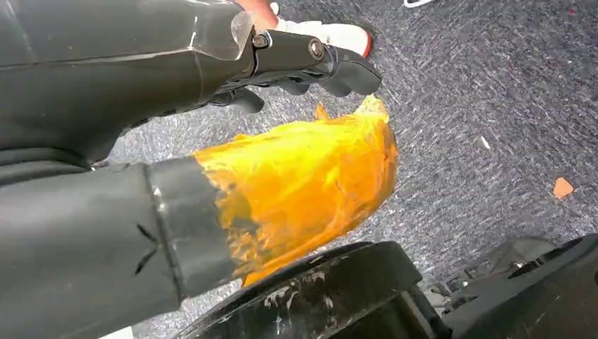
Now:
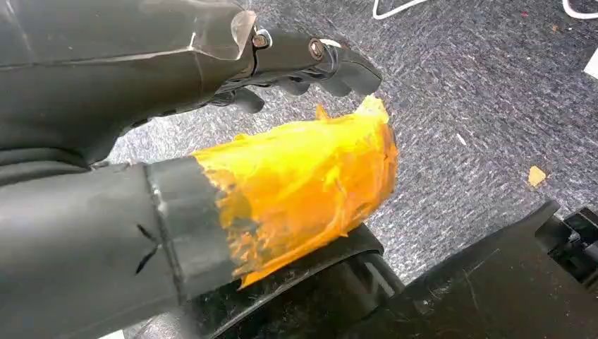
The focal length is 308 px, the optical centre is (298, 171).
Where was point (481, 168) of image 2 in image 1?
[504, 174]
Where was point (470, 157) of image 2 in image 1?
[493, 162]
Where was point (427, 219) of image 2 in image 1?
[440, 222]
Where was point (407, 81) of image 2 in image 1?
[434, 76]
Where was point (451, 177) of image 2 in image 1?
[470, 181]
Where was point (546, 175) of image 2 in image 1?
[574, 188]
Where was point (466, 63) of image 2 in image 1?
[499, 62]
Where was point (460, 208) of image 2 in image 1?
[476, 214]
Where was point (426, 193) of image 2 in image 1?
[442, 195]
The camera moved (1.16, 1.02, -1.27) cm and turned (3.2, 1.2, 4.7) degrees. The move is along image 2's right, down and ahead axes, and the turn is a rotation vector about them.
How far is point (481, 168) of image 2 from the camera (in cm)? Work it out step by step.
Match in image 1: (504, 174)
Lens distortion: small
Corrected for the turn = (504, 174) rotated by (-3.2, -1.2, -4.7) degrees = (495, 175)
Shift in x = 495 - 481 = 14 px
Pixels from centre = 495 - 298 = 197 px
Depth = (focal length × move right - pixels from centre × move ahead) / shift = (308 × 1.16 - 197 × (-1.27)) / 14 = (357.28 - (-250.19)) / 14 = 607.47 / 14 = 43.4 cm
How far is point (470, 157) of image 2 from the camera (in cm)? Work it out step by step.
Match in image 1: (493, 162)
Lens distortion: small
Corrected for the turn = (493, 162) rotated by (-3.2, -1.2, -4.7) degrees = (483, 164)
Shift in x = 483 - 470 = 13 px
Pixels from centre = 483 - 298 = 185 px
Depth = (focal length × move right - pixels from centre × move ahead) / shift = (308 × 1.16 - 185 × (-1.27)) / 13 = (357.28 - (-234.95)) / 13 = 592.23 / 13 = 45.6 cm
